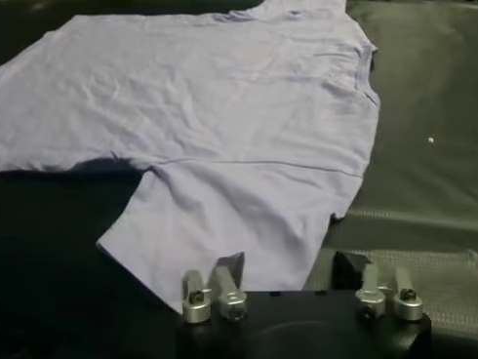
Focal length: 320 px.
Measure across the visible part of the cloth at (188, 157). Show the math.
True size: about 34.0 cm
Opposite edges: (34, 170), (372, 142)
Size in pixels = sqrt((372 - 34)^2 + (170 - 142)^2) = 339 px
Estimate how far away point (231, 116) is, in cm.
36.3
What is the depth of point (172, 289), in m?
0.25
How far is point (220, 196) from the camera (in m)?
0.28
